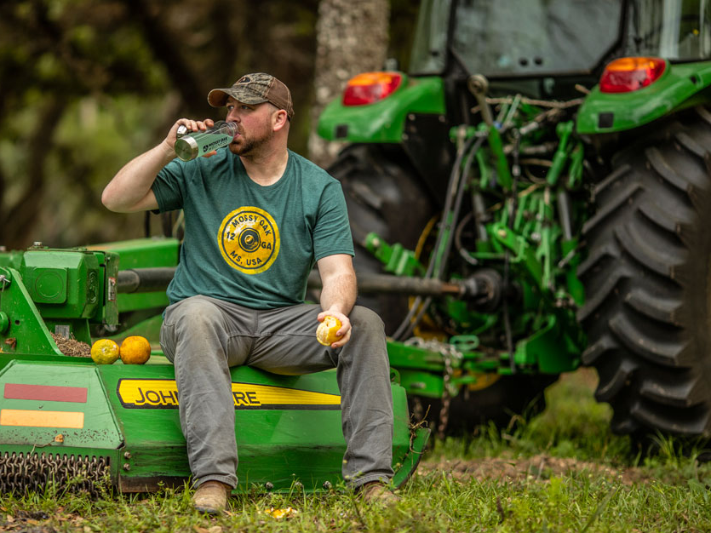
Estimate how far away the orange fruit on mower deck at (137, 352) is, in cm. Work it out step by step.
Opposite edges: (119, 350), (151, 350)
True size: about 11.1 cm
Size in the image = 151 - 119 = 32 px
Focal length: about 2120 px
Depth = focal length * true size / size in the image = 2120 * 11.1 / 32 = 735.4 cm
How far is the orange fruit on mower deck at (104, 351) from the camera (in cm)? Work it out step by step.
Opposite edges: (90, 351), (119, 351)
True size: about 10.0 cm
Size in the image = 119 - 90 = 29 px
Depth = focal length * true size / size in the image = 2120 * 10.0 / 29 = 731.0 cm
